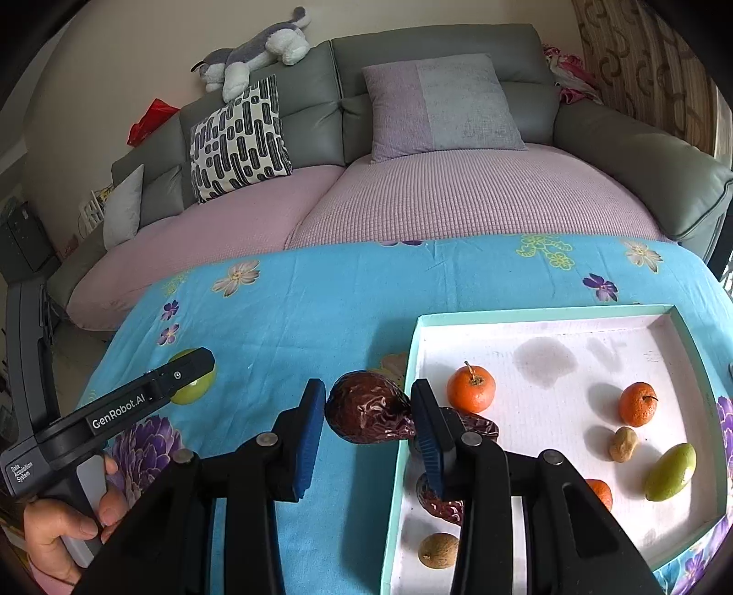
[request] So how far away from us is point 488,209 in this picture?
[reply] 38.4 centimeters
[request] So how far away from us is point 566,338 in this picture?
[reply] 20.8 centimeters
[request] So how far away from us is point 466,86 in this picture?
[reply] 51.8 centimeters
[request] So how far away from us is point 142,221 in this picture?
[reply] 103.7 centimeters
